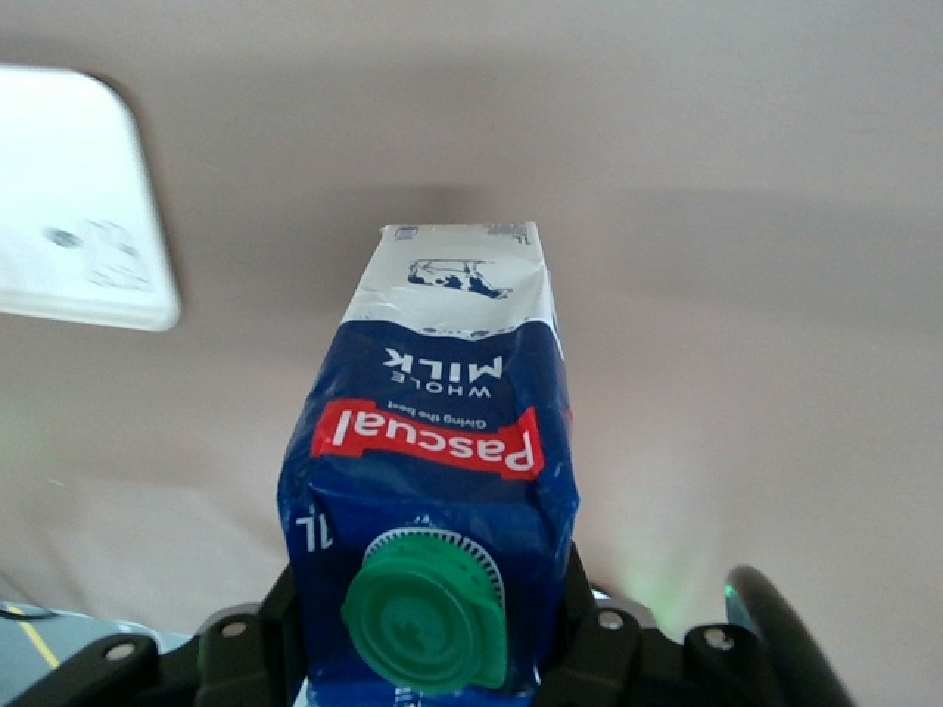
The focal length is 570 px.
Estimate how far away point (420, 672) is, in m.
0.111
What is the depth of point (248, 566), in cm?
74.2
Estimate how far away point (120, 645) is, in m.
0.103
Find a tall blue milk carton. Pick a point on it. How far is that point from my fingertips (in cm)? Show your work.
Where the fingertips would meet: pixel (437, 563), depth ≈ 16.4 cm
Tall blue milk carton: pixel (428, 489), depth ≈ 10.5 cm
Ahead = object depth − fingertip depth = 10.5 − 16.4 = -5.9 cm
Right of the fingertips ≈ 0.2 cm
Down from the fingertips ≈ -3.5 cm
Distance = √(ahead² + right² + down²) = √((-5.9)² + 0.2² + (-3.5)²) = 6.9 cm
